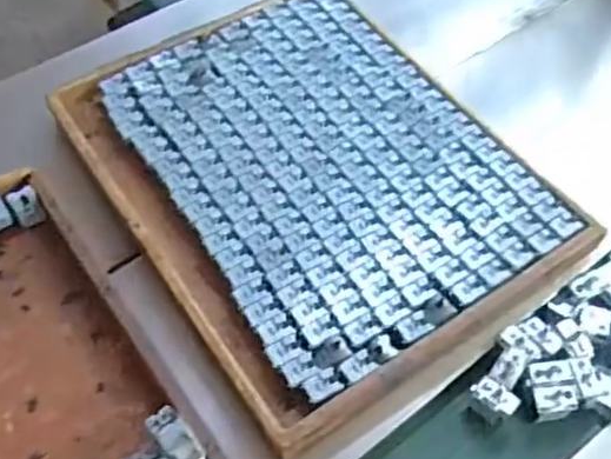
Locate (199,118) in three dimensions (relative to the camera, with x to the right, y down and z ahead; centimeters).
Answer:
(-11.9, -12.5, 78.5)

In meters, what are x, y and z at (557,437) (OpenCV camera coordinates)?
(0.249, 0.205, 0.666)

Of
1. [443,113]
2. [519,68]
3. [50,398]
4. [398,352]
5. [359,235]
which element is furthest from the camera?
[519,68]

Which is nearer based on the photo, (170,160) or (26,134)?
(170,160)

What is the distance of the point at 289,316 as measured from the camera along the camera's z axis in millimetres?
644

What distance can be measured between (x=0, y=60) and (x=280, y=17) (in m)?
1.355

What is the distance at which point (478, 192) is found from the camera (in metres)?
0.726

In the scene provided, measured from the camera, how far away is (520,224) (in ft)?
2.307

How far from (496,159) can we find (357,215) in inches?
6.80

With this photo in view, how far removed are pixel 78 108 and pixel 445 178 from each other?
1.383ft

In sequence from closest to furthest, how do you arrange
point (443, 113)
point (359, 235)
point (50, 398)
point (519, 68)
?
point (50, 398) → point (359, 235) → point (443, 113) → point (519, 68)

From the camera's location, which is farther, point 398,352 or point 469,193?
point 469,193

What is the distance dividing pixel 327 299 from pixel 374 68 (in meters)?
0.319

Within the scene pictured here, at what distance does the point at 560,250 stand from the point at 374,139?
0.231 metres

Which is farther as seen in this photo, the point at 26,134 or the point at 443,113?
the point at 26,134

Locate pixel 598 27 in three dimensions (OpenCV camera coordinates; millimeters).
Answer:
(450, -309, 1065)

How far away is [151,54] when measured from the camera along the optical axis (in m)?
0.845

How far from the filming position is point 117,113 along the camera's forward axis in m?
0.782

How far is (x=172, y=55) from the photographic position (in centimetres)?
84.0

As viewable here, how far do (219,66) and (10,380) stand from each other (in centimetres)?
43.8

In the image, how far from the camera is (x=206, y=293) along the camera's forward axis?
0.677 meters

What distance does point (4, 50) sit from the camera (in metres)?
1.937

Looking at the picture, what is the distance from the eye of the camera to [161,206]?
0.749 m
